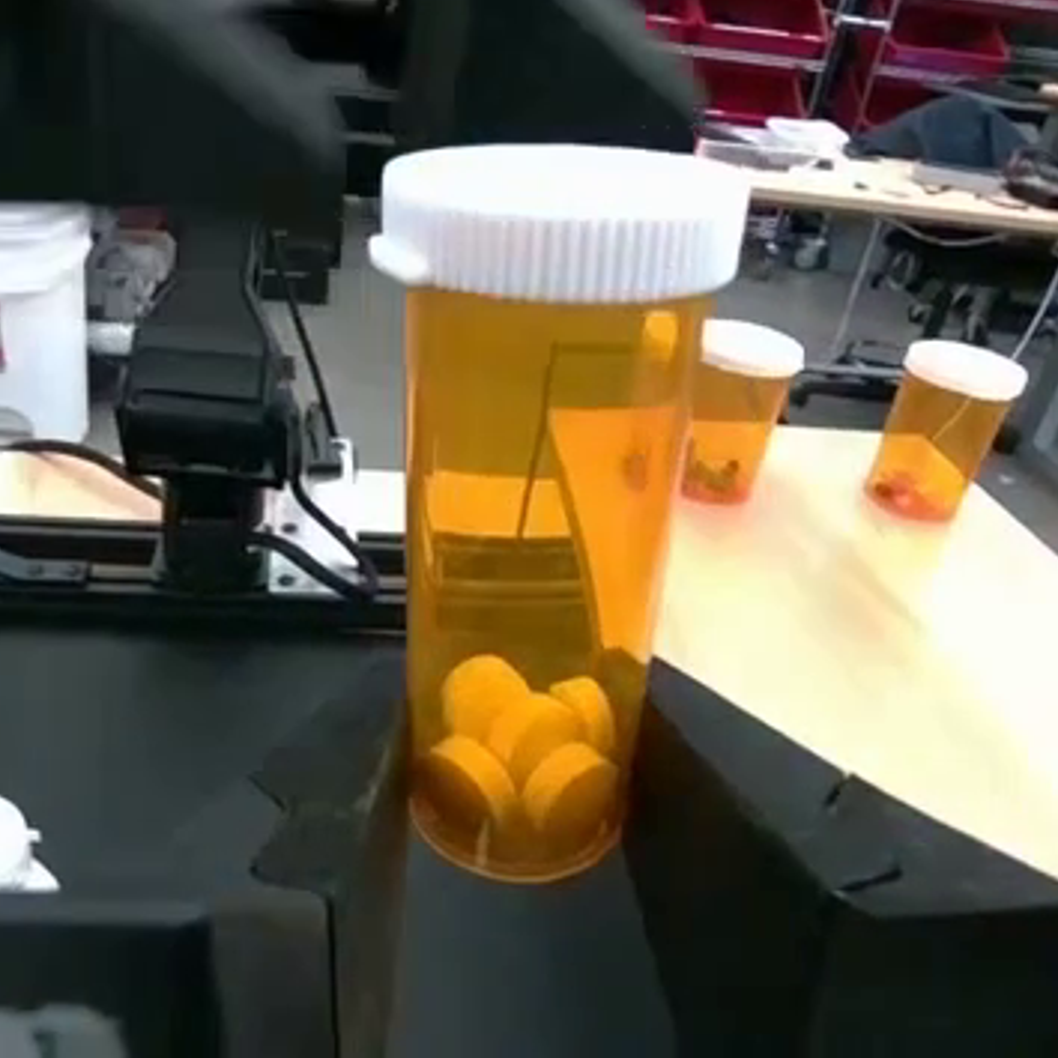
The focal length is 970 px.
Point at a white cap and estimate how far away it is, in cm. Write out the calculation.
Position in the image: (521, 222)
Edges: (384, 225), (742, 225)
Apparent span = 742 − 384 = 358 px
True span ≈ 2.5 cm
Distance = focal length × true span / apparent span = 970 × 2.5 / 358 = 6.8 cm
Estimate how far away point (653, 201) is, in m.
0.064
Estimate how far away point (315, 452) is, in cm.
64.9
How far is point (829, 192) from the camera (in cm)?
228.0
